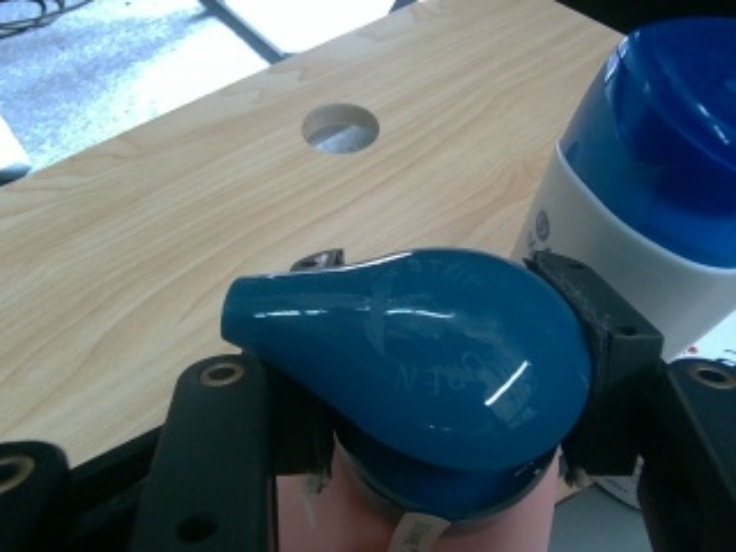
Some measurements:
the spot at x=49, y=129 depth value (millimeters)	1237
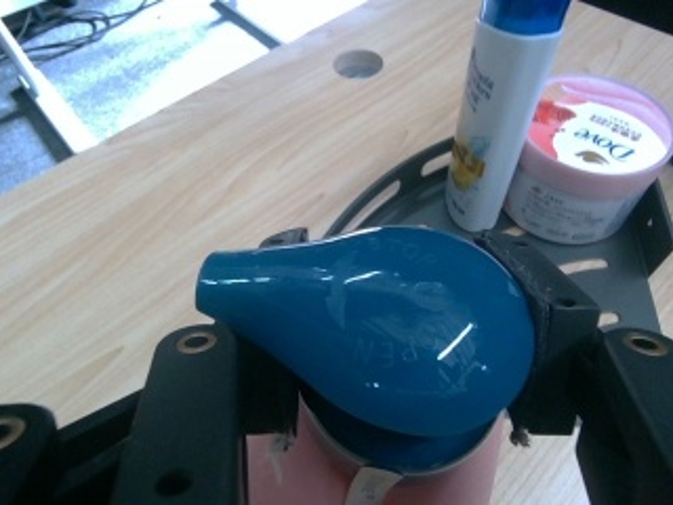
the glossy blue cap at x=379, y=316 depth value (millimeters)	73
